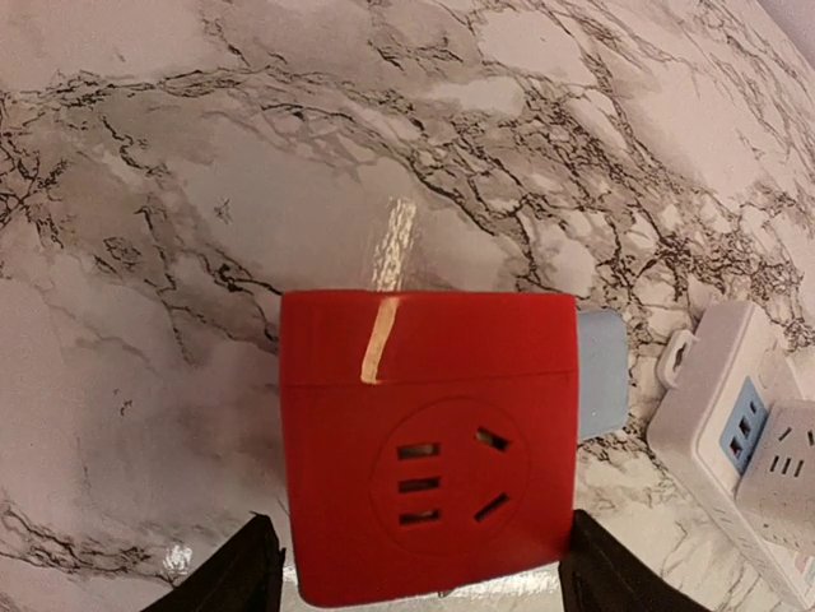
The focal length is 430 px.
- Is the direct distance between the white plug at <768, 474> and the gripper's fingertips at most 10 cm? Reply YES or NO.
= NO.
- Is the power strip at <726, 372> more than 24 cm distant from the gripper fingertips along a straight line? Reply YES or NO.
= NO.
